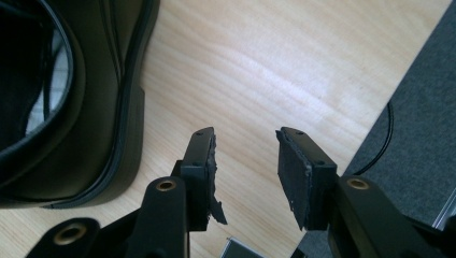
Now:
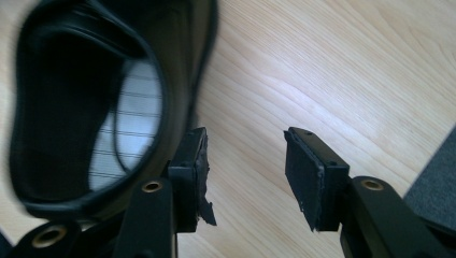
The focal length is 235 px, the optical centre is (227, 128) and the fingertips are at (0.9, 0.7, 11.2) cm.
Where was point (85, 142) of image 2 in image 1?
[14, 123]
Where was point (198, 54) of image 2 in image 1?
[131, 28]
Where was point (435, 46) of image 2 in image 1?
[380, 1]
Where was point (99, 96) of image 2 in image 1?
[25, 71]
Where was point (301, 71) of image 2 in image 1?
[248, 35]
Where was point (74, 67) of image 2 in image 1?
out of view
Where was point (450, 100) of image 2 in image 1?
[397, 53]
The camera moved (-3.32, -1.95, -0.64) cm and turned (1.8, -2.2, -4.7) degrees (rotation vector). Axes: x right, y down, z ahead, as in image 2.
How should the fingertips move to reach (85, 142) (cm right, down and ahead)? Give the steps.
In image 1: (14, 123)
Lens distortion: small
Corrected for the turn = (14, 123) rotated by (-1.8, 2.2, 4.7) degrees = (31, 114)
Parallax in x = 31 - 85 = -54 px
Pixels from centre = 31 - 227 = -196 px
Depth = (focal length × move right - pixels from centre × move ahead) / parallax = (235 × (-3.32) - (-196) × (-0.64)) / (-54) = (-780.2 - 125.44) / (-54) = -905.64 / (-54) = 16.8 cm
Right of the camera = (x - centre x) × depth / focal length = (85 - 227) × 16.8 / 235 = -10.2 cm
Down from the camera = (y - centre y) × depth / focal length = (142 - 128) × 16.8 / 235 = 1.0 cm
From the fingertips = (right, down, depth) - fingertips = (-10.2, 1.0, 16.8) - (0.9, 0.7, 11.2) = (-11.1, 0.3, 5.6) cm
Between the fingers? no
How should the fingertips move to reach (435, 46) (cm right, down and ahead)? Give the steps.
In image 1: (380, 1)
Lens distortion: small
Corrected for the turn = (380, 1) rotated by (-1.8, 2.2, 4.7) degrees = (400, 20)
Parallax in x = 400 - 435 = -35 px
Pixels from centre = 400 - 227 = 173 px
Depth = (focal length × move right - pixels from centre × move ahead) / parallax = (235 × (-3.32) - 173 × (-0.64)) / (-35) = (-780.2 - (-110.72)) / (-35) = -669.48 / (-35) = 19.1 cm
Right of the camera = (x - centre x) × depth / focal length = (435 - 227) × 19.1 / 235 = 16.9 cm
Down from the camera = (y - centre y) × depth / focal length = (46 - 128) × 19.1 / 235 = -6.7 cm
From the fingertips = (right, down, depth) - fingertips = (16.9, -6.7, 19.1) - (0.9, 0.7, 11.2) = (16.0, -7.4, 7.9) cm
Between the fingers? no
